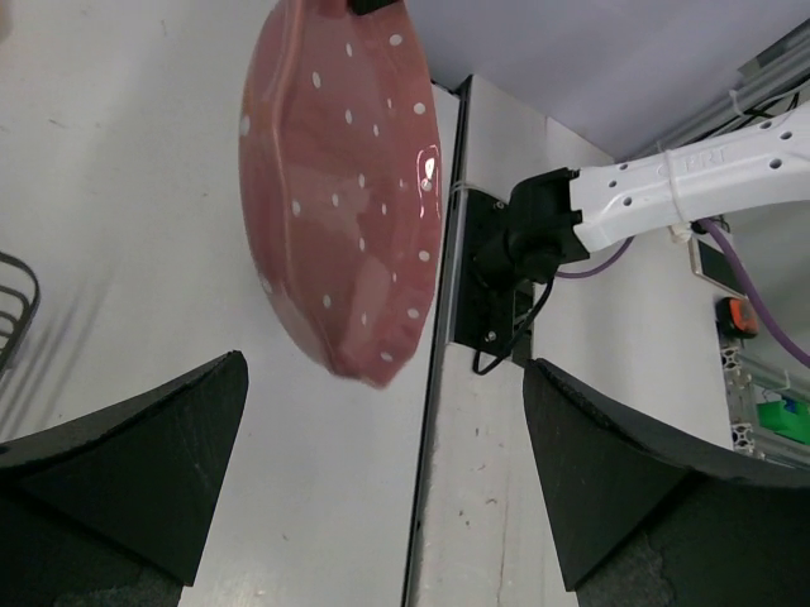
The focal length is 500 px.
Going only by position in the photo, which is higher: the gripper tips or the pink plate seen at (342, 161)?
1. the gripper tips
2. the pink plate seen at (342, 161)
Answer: 2. the pink plate seen at (342, 161)
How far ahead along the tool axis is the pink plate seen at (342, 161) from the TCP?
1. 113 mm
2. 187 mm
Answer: 1. 113 mm
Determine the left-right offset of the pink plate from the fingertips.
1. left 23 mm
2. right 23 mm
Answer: 1. left 23 mm
